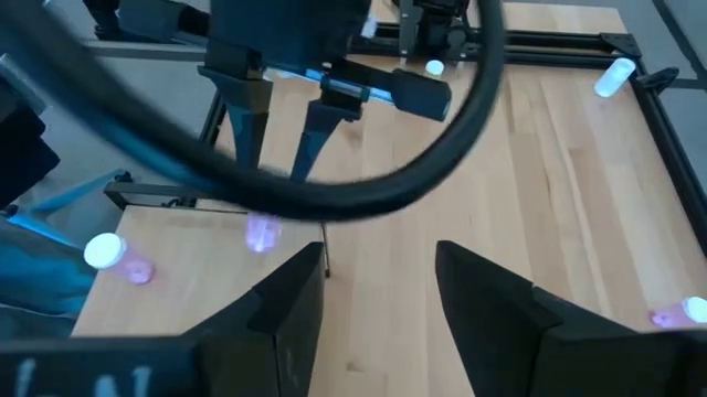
Q: how wide is the pink bottle at pixel (108, 254), more than 1 cm?
(A) Yes (B) No
A: (A) Yes
Q: What distance is the pink bottle at pixel (108, 254) from the camera at?
(A) 10.5 cm (B) 16.7 cm (C) 26.6 cm
A: (C) 26.6 cm
